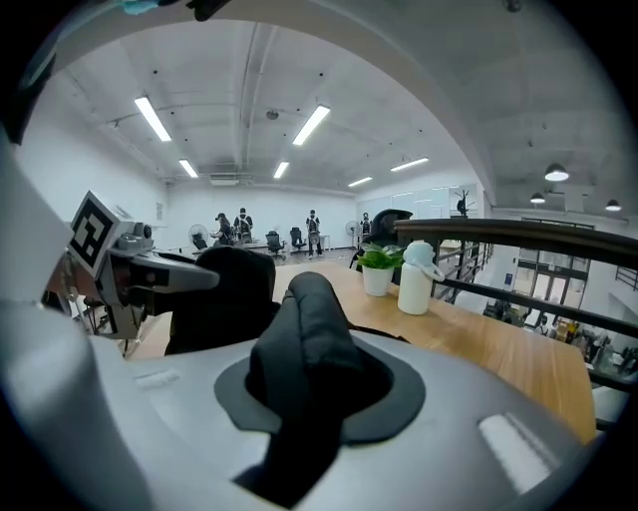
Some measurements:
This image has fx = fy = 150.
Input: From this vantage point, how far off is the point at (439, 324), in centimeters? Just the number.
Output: 29.0
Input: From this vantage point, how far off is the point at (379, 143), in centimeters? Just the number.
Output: 387.8
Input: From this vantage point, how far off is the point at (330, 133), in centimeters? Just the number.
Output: 348.4
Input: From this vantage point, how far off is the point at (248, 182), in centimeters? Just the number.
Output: 489.9
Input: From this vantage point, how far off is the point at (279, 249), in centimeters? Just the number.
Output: 559.3
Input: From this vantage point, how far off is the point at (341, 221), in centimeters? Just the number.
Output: 684.6
